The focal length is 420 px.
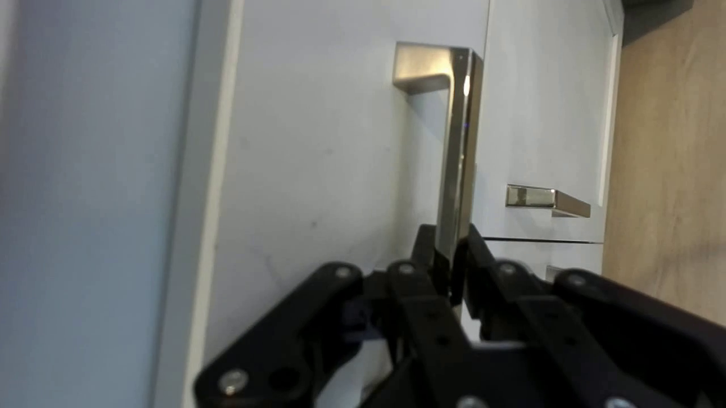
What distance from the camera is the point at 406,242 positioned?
6.86 inches

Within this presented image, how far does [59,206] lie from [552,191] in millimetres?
266

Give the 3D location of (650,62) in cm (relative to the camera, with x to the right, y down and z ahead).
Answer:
(54.6, -27.5, 79.9)

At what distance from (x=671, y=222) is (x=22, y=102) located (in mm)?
921

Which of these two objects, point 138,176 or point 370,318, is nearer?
point 138,176

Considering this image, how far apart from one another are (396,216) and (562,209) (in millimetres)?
175

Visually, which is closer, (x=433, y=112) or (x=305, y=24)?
(x=305, y=24)

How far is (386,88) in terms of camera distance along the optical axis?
15.8cm

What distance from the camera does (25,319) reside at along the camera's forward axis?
0.082 metres

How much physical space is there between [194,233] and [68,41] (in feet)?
0.159

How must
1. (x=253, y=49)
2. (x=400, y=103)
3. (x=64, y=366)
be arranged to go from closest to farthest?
(x=64, y=366) < (x=253, y=49) < (x=400, y=103)

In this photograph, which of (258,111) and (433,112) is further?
(433,112)

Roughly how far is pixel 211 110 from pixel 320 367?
7.0 centimetres

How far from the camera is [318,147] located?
13.1 cm

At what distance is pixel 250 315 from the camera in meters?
0.113

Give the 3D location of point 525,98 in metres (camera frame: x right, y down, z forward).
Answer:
(0.119, -0.080, 0.309)

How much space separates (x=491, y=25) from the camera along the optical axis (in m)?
0.243

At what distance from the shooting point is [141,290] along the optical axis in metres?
0.101

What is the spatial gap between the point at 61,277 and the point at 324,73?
0.288 feet

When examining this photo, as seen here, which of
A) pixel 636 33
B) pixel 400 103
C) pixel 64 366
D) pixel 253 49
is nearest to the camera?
pixel 64 366

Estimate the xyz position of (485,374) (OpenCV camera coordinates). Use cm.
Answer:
(2.2, 3.1, 7.7)

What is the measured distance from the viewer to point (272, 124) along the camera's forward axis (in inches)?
4.56

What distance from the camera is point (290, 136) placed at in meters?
0.121
